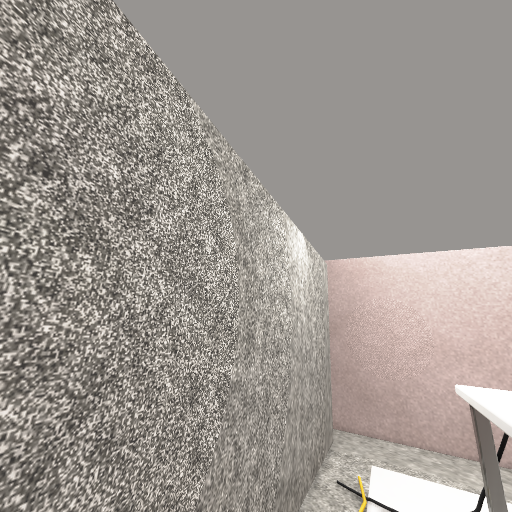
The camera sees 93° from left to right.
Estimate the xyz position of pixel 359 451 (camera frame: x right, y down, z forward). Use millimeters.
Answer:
(940, 1775, 2183)

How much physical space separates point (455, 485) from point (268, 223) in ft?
7.683

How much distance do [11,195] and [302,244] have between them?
1772 mm

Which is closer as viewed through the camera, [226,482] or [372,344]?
[226,482]

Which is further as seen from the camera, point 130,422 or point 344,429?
point 344,429

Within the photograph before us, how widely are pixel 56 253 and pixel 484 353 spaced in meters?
3.279

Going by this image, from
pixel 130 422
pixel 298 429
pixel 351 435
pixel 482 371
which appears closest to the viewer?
pixel 130 422

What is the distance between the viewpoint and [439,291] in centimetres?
258.4

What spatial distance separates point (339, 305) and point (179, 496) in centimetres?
265.7

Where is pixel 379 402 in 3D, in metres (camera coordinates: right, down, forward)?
(1.308, 1.552, 2.547)

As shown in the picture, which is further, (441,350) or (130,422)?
(441,350)

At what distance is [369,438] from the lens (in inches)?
97.37

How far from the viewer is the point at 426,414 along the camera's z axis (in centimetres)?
235.3

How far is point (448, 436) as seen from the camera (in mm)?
2240

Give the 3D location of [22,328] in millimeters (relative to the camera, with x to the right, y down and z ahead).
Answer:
(-396, 123, 408)

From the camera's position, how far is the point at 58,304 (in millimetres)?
456

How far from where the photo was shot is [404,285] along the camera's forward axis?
2.748 metres

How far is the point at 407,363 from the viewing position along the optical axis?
253.3cm

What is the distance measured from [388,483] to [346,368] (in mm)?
1121

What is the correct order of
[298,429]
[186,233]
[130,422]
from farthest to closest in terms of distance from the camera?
[298,429] > [186,233] > [130,422]

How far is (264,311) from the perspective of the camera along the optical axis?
4.077ft

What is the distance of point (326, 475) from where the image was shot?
5.855 feet

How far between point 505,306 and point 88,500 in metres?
3.295
